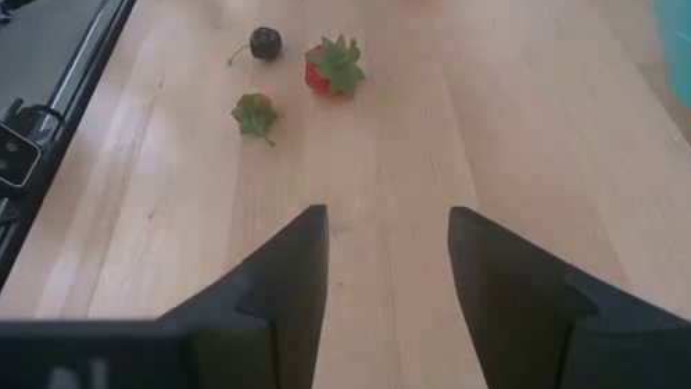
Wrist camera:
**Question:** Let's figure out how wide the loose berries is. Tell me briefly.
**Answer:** Edge to edge, the loose berries span 3.3 centimetres.

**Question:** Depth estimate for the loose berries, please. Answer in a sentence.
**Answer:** The picture puts the loose berries at a depth of 27.8 centimetres.

